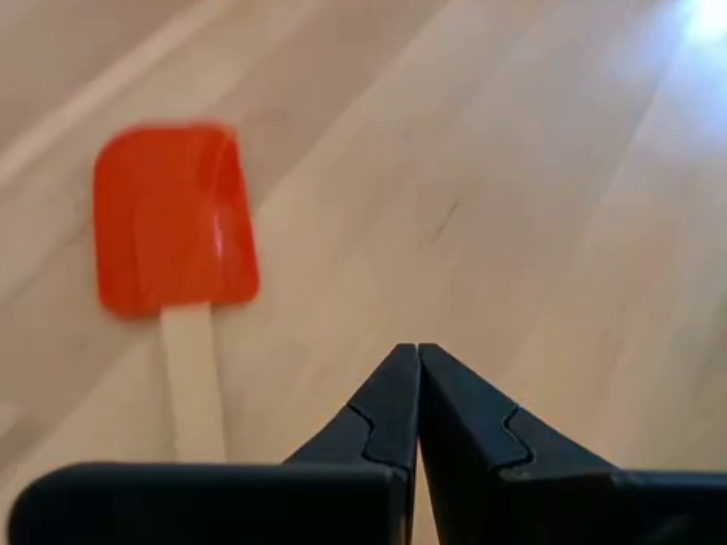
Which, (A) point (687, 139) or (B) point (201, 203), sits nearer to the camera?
(B) point (201, 203)

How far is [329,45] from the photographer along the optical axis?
0.902 feet

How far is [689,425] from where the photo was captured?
26.3 centimetres

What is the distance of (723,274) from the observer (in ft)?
0.989

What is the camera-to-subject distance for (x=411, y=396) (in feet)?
0.256

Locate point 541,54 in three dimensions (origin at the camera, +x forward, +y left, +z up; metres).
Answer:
(0.316, -0.113, 0.138)

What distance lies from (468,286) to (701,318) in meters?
0.149

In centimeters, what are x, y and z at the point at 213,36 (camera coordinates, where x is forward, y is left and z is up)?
(25.7, 7.7, 12.1)

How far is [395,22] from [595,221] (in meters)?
0.164

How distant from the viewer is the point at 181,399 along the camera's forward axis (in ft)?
0.662

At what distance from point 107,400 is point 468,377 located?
0.164 metres

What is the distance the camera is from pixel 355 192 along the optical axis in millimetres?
252

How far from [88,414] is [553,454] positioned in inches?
7.37

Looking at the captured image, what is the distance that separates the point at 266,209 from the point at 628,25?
0.295 metres

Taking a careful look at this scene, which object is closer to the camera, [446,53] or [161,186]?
[161,186]

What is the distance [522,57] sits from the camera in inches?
12.24

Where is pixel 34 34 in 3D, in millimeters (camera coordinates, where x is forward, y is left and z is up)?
(232, 153, 110)

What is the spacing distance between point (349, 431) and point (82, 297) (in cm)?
17.8

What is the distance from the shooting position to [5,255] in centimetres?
20.1

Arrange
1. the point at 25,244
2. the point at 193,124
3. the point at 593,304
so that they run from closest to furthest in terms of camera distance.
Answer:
the point at 25,244, the point at 193,124, the point at 593,304

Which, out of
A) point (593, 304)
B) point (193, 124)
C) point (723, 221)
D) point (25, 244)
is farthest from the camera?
point (723, 221)

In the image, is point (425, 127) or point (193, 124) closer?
point (193, 124)

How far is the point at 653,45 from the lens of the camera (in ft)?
1.145
